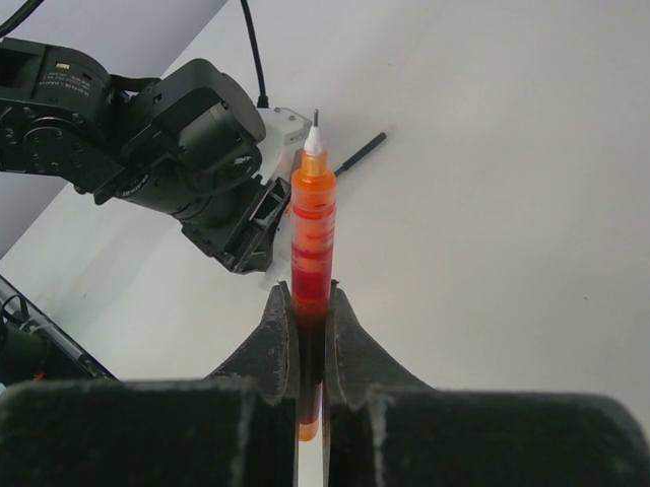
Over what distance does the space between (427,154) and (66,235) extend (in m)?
0.550

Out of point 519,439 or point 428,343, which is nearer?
point 519,439

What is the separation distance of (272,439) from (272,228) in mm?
397

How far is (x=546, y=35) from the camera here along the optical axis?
0.534 meters

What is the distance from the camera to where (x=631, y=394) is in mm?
321

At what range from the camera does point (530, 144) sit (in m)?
0.461

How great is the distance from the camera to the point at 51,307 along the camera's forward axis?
59.3cm

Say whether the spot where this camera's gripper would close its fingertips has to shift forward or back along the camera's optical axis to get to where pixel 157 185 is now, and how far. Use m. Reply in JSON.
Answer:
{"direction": "forward", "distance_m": 0.171}

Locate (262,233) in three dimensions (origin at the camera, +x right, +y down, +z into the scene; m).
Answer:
(-0.059, -0.009, 0.413)

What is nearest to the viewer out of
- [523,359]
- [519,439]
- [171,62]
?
[519,439]

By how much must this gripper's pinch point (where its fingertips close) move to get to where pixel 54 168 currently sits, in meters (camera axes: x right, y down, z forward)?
(-0.171, -0.065, 0.128)

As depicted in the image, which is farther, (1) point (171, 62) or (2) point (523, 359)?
(1) point (171, 62)

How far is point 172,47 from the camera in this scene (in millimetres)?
885

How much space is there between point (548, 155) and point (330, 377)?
447 millimetres

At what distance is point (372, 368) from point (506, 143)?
0.454m

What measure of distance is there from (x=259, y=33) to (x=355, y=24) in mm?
189

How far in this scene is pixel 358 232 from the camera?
47.8 centimetres

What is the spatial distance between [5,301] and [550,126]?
0.745m

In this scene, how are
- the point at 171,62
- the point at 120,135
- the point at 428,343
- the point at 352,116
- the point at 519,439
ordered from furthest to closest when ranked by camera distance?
the point at 171,62 > the point at 352,116 > the point at 428,343 > the point at 120,135 > the point at 519,439

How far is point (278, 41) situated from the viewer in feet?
2.423

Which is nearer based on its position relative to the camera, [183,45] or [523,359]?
[523,359]

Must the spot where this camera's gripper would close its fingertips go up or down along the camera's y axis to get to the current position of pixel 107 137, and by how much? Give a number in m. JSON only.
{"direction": "up", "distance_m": 0.085}

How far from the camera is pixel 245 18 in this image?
81.7 centimetres

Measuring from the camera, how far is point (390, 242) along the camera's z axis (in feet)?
1.504

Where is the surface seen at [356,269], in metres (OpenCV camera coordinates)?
(0.033, 0.027, 0.456)

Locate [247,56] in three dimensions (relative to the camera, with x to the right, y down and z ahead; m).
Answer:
(-0.134, -0.321, 0.747)

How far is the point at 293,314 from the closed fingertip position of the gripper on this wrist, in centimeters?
3.6
